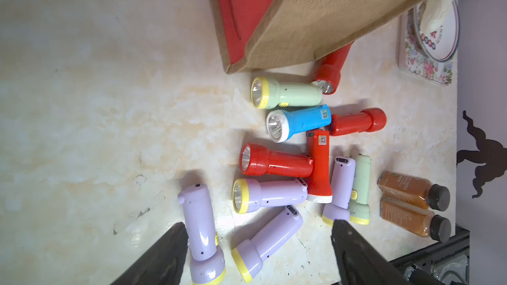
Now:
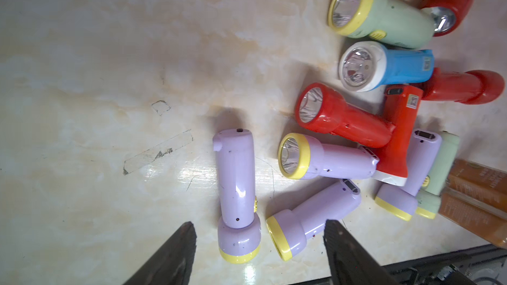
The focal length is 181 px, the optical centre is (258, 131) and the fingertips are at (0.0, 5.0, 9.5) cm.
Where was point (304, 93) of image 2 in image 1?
[243, 149]
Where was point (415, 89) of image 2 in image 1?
[322, 131]
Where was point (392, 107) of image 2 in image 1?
[311, 145]
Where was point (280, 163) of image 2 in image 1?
[233, 203]
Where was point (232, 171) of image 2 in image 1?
[194, 216]
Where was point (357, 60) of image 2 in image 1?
[273, 122]
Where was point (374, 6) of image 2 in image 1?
[271, 92]
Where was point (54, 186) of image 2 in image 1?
[61, 254]
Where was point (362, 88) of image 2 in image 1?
[279, 140]
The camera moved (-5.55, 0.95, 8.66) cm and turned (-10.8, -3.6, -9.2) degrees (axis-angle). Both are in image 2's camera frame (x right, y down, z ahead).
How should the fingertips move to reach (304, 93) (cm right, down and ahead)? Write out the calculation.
In image 1: (243, 149)
Lens distortion: small
Corrected for the turn = (243, 149) rotated by (10.8, 3.6, 9.2) degrees = (254, 113)
Disparity in x = 254 - 304 = -50 px
Pixels from centre = 254 - 258 = -4 px
Depth = (focal length * move right - pixels from centre * move ahead) / disparity = (181 * (-5.55) - (-4) * 8.66) / (-50) = (-1004.55 - (-34.64)) / (-50) = -969.91 / (-50) = 19.4 cm
Right of the camera ~ 4.9 cm
Down from the camera ~ -3.8 cm
From the fingertips = (right, down, depth) - fingertips = (4.9, -3.8, 19.4) - (0.0, 5.0, 9.5) = (4.9, -8.8, 9.9) cm
Between the fingers? no
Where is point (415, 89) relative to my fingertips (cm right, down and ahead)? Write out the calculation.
In image 1: (322, 131)
Lens distortion: small
Corrected for the turn = (322, 131) rotated by (10.8, 3.6, 9.2) degrees = (338, 108)
Disparity in x = 338 - 415 = -77 px
Pixels from centre = 338 - 258 = 80 px
Depth = (focal length * move right - pixels from centre * move ahead) / disparity = (181 * (-5.55) - 80 * 8.66) / (-77) = (-1004.55 - 692.8) / (-77) = -1697.35 / (-77) = 22.0 cm
Right of the camera ~ 19.3 cm
Down from the camera ~ -4.8 cm
From the fingertips = (right, down, depth) - fingertips = (19.3, -4.8, 22.0) - (0.0, 5.0, 9.5) = (19.3, -9.8, 12.5) cm
Between the fingers? no
